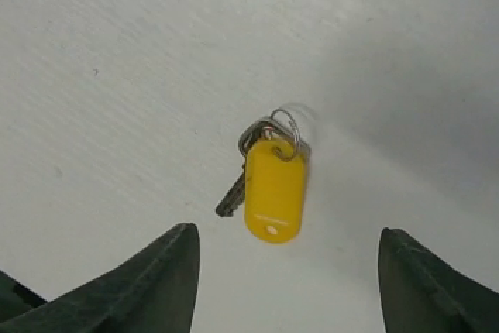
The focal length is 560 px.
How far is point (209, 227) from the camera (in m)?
0.235
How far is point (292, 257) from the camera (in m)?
0.229
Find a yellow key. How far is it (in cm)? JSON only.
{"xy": [275, 179], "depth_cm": 20.3}
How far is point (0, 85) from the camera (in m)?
0.230
